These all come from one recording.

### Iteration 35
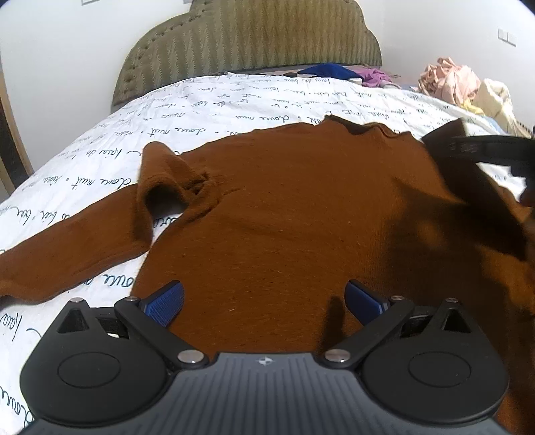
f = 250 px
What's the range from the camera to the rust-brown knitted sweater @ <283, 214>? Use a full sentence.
Measured from the camera, the rust-brown knitted sweater @ <283, 214> is 221 mm away.
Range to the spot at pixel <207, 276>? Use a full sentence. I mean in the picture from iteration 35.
Relative to the camera, the spot at pixel <207, 276> sits at a depth of 170 mm.
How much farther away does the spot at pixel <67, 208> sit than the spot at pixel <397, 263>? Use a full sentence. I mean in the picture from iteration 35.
How much farther the spot at pixel <67, 208> is than the spot at pixel <397, 263> from the camera: 46 mm.

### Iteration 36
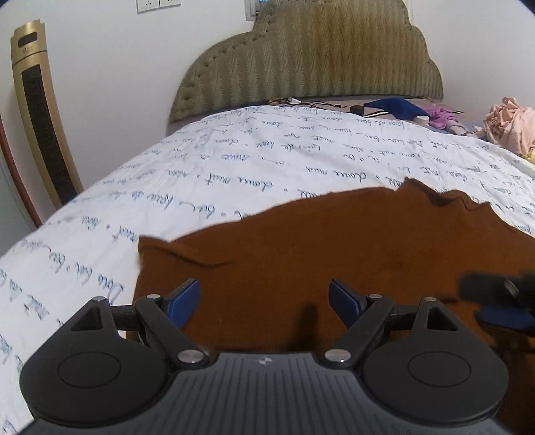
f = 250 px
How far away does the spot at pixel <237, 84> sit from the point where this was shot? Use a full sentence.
From the look of it, the spot at pixel <237, 84> is 910 mm from the camera.
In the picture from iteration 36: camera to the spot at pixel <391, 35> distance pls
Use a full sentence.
The depth of the spot at pixel <391, 35> is 1058 mm.

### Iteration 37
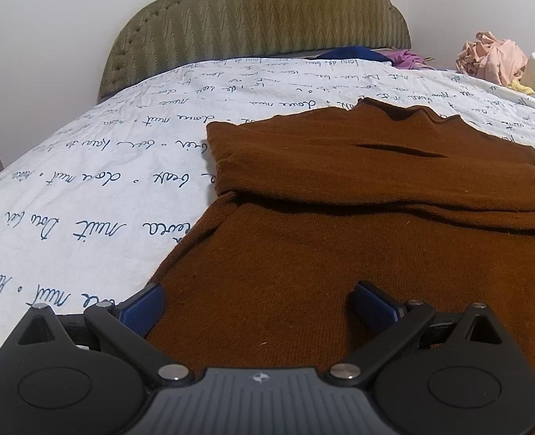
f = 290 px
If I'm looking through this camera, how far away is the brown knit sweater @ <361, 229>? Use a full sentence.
The distance from the camera to the brown knit sweater @ <361, 229> comes out to 180 mm.
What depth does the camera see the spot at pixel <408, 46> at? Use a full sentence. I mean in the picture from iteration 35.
The estimated depth of the spot at pixel <408, 46> from the camera is 1493 mm.
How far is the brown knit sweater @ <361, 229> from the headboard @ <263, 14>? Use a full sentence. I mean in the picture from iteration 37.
From the brown knit sweater @ <361, 229> to the headboard @ <263, 14> it is 1222 mm.
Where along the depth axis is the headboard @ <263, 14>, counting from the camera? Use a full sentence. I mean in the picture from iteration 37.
The photo places the headboard @ <263, 14> at a depth of 1034 mm.
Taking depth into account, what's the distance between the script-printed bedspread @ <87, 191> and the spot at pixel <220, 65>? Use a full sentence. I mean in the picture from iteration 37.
The direct distance between the script-printed bedspread @ <87, 191> and the spot at pixel <220, 65> works out to 503 mm.
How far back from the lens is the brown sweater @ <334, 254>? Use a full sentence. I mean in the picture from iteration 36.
Relative to the camera, the brown sweater @ <334, 254> sits at a depth of 232 mm.
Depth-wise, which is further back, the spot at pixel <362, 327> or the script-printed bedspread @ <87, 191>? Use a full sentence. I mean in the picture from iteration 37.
Of the spot at pixel <362, 327> and the script-printed bedspread @ <87, 191>, the more distant from the viewpoint is the script-printed bedspread @ <87, 191>.
